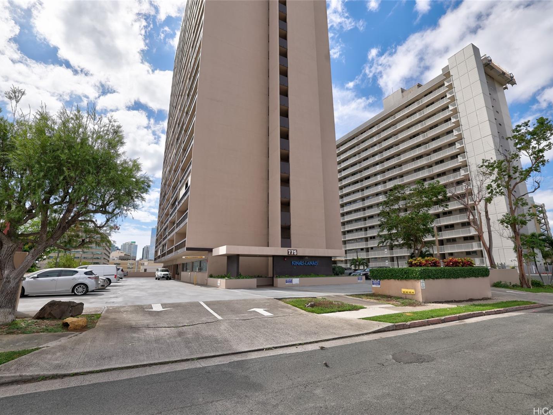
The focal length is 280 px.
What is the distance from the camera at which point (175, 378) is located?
17.3 ft

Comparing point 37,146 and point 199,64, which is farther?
point 199,64

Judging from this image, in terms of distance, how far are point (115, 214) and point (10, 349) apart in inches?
229

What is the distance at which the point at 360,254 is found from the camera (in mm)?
67468

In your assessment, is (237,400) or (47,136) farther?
(47,136)

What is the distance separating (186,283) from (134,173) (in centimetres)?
2662

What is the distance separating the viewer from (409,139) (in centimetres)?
5942

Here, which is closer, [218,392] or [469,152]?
[218,392]

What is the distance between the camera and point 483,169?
42.3 meters

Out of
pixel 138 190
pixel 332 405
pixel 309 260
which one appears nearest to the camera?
pixel 332 405

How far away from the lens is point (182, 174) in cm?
4238

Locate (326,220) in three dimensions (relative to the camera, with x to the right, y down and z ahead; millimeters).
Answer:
(6867, 1831, 37897)

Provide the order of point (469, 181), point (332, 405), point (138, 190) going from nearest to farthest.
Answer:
point (332, 405)
point (138, 190)
point (469, 181)

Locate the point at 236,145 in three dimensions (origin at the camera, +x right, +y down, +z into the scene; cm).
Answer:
(-488, -768, 3431)

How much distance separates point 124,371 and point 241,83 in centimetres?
3648

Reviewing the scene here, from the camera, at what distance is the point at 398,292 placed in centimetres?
1614

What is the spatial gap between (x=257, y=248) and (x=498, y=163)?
1015 inches

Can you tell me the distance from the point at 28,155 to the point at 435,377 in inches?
509

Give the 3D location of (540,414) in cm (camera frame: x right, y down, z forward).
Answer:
(350, 275, 362)

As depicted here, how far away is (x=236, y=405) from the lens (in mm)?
4061

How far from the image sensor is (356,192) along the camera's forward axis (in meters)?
72.6

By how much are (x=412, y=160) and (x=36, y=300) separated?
6239cm

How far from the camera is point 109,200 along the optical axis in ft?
36.4
